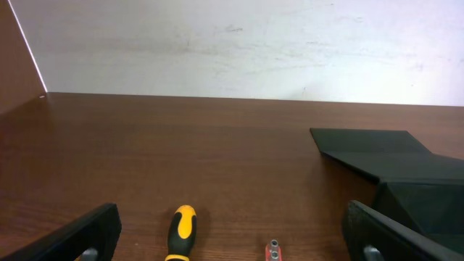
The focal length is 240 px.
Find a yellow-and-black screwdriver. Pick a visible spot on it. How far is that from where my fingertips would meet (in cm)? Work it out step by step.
Where the fingertips would meet: at (230, 214), depth ~ 9.5 cm
Yellow-and-black screwdriver: at (183, 228), depth ~ 24.8 cm
Forward = object depth - fingertip depth = 24.8 - 9.5 = 15.3 cm
Right of the fingertips ~ -5.2 cm
Down from the fingertips ~ 7.0 cm
Total distance = sqrt(forward**2 + right**2 + down**2) = sqrt(15.3**2 + (-5.2)**2 + 7.0**2) = 17.6 cm
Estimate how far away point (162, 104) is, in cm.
58.6
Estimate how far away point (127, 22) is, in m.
0.548
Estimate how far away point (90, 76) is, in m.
0.617
